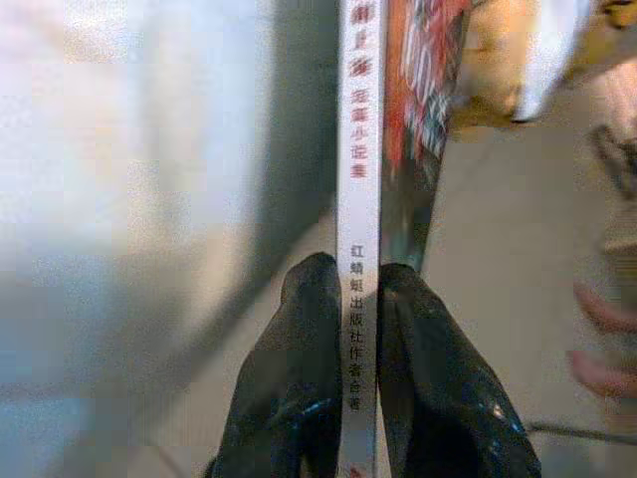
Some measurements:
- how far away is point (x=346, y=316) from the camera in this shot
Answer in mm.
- About 87 millimeters.
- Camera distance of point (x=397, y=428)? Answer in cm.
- About 7.1 centimeters.
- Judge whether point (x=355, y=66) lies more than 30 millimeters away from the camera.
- Yes.
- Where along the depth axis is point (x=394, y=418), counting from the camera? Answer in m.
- About 0.073 meters.
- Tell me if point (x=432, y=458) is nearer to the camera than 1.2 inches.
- No.
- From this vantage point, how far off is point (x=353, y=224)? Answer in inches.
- About 3.4 inches.
